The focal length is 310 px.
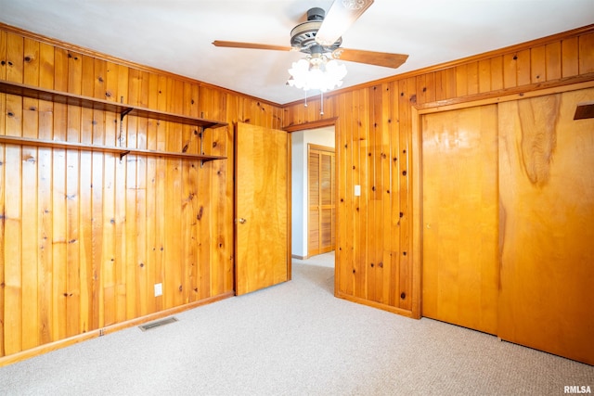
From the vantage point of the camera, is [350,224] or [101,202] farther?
[350,224]

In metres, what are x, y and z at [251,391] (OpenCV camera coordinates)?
(-0.27, 1.17, 1.87)

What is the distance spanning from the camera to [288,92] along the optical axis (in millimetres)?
3557

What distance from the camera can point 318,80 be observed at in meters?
1.79

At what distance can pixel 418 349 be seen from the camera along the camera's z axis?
2.37 meters

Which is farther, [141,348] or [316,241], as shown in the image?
[316,241]

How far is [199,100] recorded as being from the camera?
3258 millimetres

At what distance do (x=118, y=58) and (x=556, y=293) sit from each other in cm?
397

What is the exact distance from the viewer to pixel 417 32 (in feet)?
7.36

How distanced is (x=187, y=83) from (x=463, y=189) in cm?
286

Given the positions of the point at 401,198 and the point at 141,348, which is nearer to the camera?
the point at 141,348

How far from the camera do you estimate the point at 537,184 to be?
236 centimetres

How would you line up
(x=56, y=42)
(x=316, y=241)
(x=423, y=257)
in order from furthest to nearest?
(x=316, y=241)
(x=423, y=257)
(x=56, y=42)

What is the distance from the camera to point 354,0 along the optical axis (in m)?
1.28

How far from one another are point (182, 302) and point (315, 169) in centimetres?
348

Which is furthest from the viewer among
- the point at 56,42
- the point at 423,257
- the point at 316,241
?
the point at 316,241

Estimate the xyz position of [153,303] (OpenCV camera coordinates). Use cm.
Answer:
(-137, 101, 294)

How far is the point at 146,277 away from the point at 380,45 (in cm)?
288

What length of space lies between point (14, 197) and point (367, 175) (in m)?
2.99

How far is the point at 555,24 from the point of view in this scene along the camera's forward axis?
211 cm

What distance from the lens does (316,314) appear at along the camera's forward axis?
3.04 meters

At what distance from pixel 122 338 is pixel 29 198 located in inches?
51.6

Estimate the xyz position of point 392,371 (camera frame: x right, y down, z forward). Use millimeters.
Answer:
(642, 1171, 2078)
